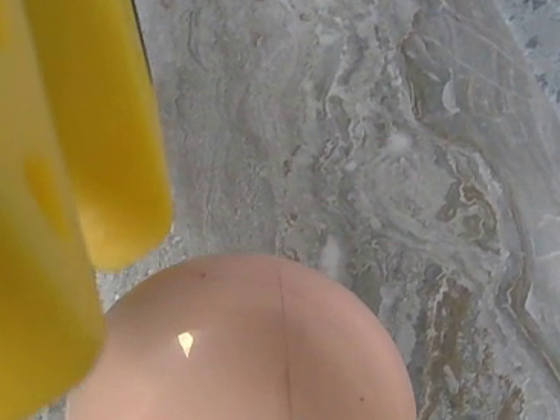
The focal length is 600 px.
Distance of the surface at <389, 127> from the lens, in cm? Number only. 41.7
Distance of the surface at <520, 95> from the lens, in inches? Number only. 19.3
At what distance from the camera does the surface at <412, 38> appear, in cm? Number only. 46.8
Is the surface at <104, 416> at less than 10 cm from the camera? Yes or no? Yes.
